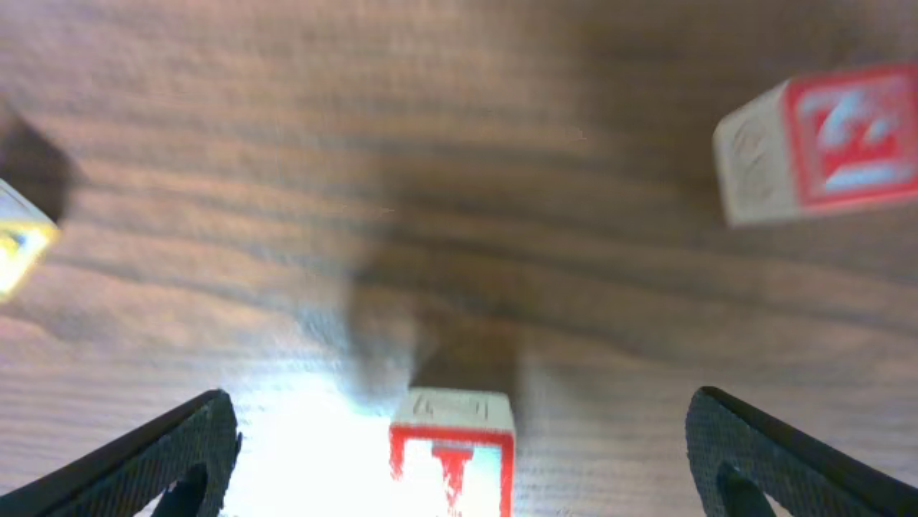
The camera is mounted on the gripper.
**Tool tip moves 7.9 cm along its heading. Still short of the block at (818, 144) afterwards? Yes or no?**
no

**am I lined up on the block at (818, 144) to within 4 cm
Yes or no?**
no

